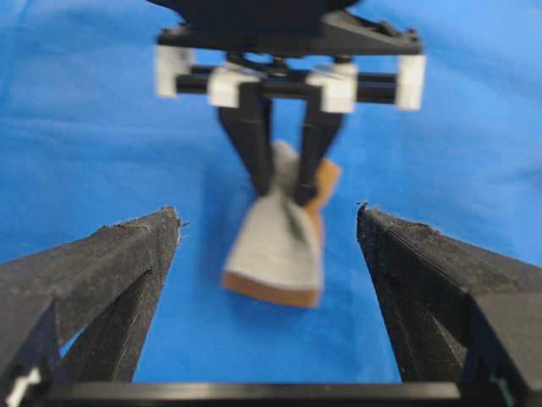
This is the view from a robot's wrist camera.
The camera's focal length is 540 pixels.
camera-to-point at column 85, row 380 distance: 12.2 centimeters
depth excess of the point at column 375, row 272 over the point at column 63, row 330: 5.5 centimeters
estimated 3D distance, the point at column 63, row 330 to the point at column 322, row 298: 27.6 centimeters
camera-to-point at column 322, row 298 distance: 35.6 centimeters
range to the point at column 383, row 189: 40.5 centimeters
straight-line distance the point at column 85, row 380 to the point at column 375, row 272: 7.9 centimeters
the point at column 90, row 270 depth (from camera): 10.7 centimeters
